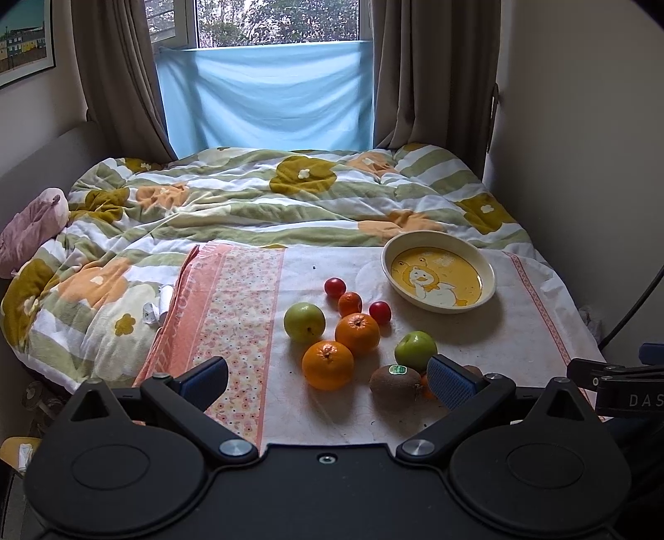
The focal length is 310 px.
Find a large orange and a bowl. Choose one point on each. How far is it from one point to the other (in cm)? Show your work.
Large orange: at (328, 362), depth ≈ 34.2 cm
Bowl: at (439, 272), depth ≈ 51.4 cm
Offset in the image plane ≈ 22.2 cm
Depth offset = 51.4 - 34.2 = 17.2 cm
Straight-line distance = √(offset in the image plane² + depth offset²) = √(22.2² + 17.2²) = 28.1 cm
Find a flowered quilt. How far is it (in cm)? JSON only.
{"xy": [72, 306], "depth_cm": 64.6}
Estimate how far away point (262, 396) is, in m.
0.360
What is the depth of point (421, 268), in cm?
52.1
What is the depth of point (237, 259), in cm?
55.0
